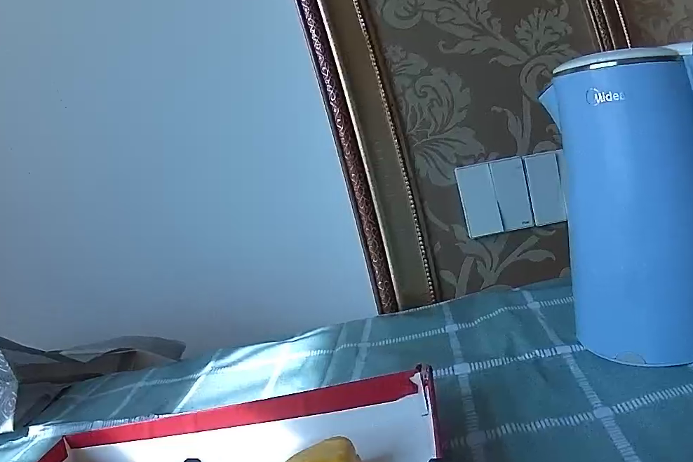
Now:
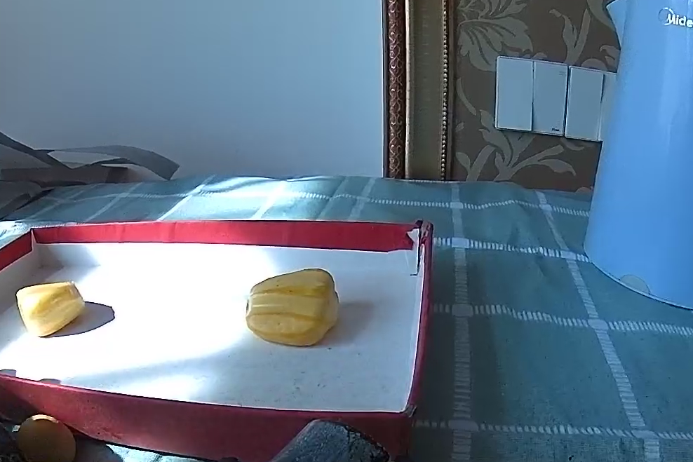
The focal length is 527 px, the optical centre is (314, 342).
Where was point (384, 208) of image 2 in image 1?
[386, 350]
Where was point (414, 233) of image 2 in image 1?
[416, 377]
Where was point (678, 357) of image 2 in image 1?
[683, 418]
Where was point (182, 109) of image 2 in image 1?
[176, 287]
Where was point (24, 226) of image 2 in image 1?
[53, 429]
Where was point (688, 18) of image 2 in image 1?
[613, 92]
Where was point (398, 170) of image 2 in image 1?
[391, 304]
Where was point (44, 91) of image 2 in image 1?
[41, 288]
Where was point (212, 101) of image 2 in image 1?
[202, 274]
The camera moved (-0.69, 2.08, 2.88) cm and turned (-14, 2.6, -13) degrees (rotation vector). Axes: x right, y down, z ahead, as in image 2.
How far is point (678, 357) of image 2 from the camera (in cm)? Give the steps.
In image 1: (683, 418)
Lens distortion: too large to triangulate
Depth ≈ 25.7 cm
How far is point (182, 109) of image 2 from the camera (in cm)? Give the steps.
In image 1: (176, 287)
Lens distortion: too large to triangulate
Depth ≈ 69.5 cm
